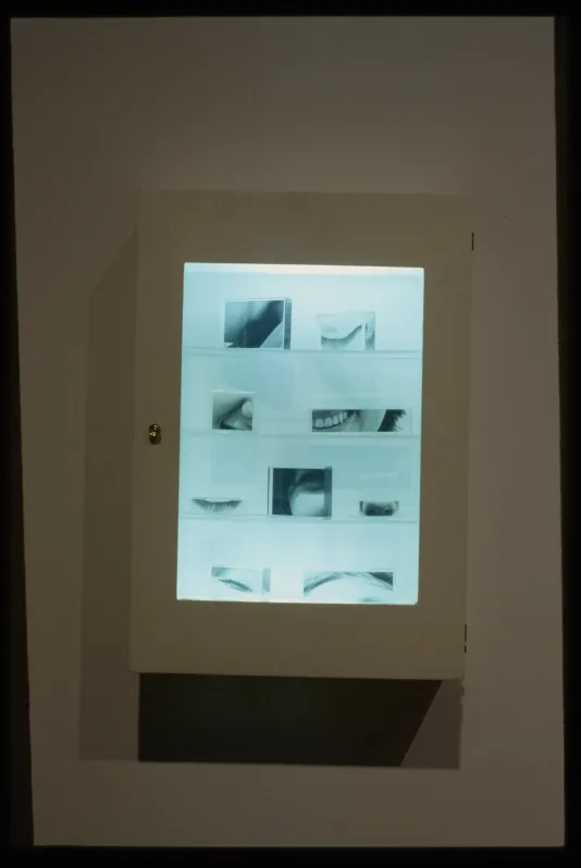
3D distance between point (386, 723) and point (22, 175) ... 0.90 m
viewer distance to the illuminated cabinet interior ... 1.38 m
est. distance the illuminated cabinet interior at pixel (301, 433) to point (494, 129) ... 0.50 m
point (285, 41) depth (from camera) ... 1.49 m
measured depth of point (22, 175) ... 1.51 m
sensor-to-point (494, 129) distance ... 1.49 m
